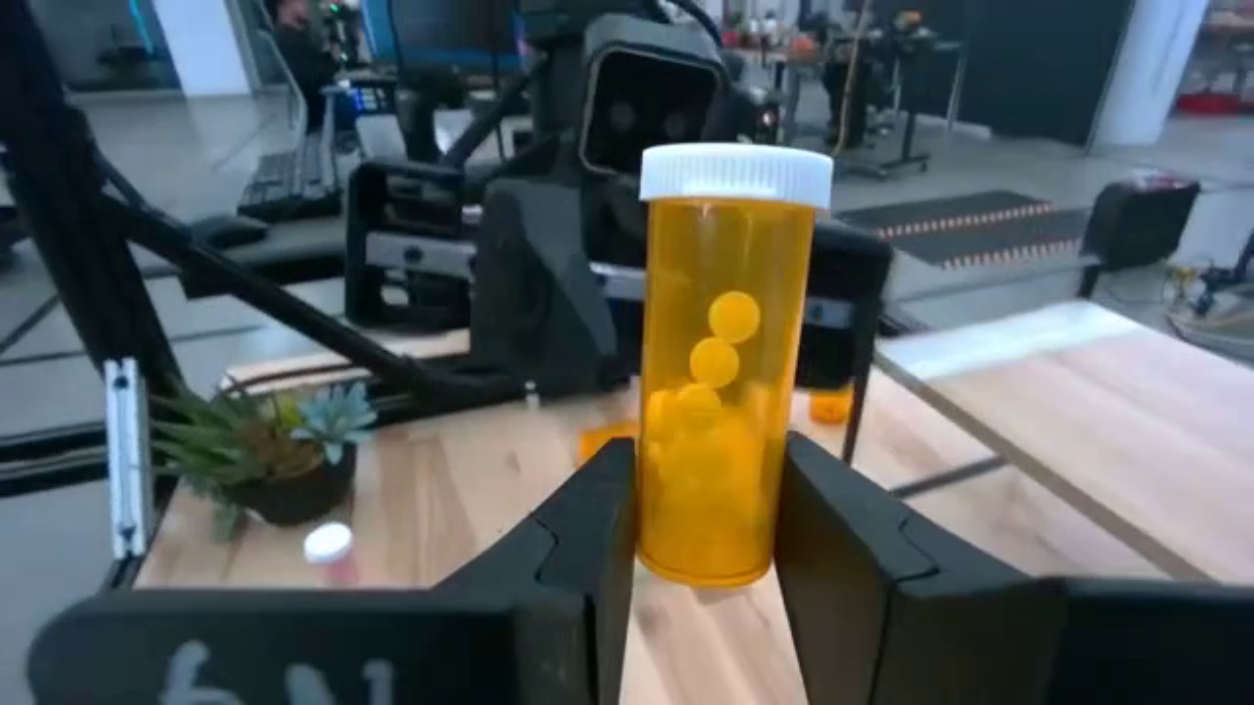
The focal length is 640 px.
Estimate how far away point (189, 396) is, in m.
0.44
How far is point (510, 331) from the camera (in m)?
0.19
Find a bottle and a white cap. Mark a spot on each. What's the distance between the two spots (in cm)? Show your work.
Bottle: pixel (737, 196), depth ≈ 8.4 cm
White cap: pixel (708, 169), depth ≈ 8.4 cm
Gap in the image plane ≈ 0.5 cm
Depth gap = 8.4 - 8.4 = 0.0 cm
Distance = sqrt(gap in the image plane^2 + depth gap^2) = sqrt(0.5^2 + 0.0^2) = 0.5 cm
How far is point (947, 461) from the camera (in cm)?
53.9
